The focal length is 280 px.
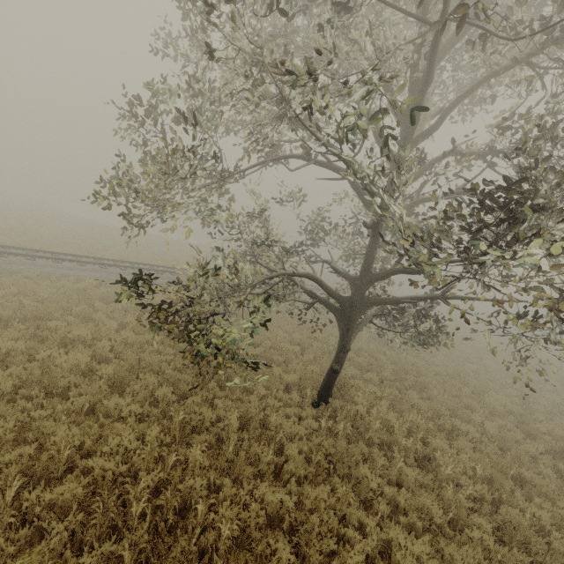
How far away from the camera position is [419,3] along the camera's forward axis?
401 cm

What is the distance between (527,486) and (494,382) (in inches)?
388

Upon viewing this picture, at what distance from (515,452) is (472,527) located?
467cm

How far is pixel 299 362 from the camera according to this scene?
11914mm

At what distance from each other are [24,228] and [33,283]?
1595cm

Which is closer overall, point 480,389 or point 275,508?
point 275,508

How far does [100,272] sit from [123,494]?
562 inches

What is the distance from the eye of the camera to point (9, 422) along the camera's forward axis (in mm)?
5492

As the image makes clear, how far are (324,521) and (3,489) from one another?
194 inches

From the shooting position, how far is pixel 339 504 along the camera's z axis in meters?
5.60

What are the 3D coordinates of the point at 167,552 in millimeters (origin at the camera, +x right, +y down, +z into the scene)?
(-1627, 3863, 4020)

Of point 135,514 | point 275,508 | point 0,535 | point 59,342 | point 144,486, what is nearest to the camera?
point 0,535

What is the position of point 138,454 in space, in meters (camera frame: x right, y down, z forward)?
(-2.91, 3.51, 5.74)

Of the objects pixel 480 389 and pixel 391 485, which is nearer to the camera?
pixel 391 485

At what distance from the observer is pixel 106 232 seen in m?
31.9

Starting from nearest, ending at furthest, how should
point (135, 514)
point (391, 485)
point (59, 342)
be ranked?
point (135, 514), point (391, 485), point (59, 342)

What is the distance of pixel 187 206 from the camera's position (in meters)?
7.50

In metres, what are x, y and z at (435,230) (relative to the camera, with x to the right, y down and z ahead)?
(2.74, -0.92, 5.02)

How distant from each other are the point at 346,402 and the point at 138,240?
32523mm

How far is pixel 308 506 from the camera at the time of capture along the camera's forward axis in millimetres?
5082

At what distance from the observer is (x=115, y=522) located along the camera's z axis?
13.5ft

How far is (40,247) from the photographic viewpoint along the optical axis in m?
17.8

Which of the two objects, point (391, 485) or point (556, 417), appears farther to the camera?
point (556, 417)
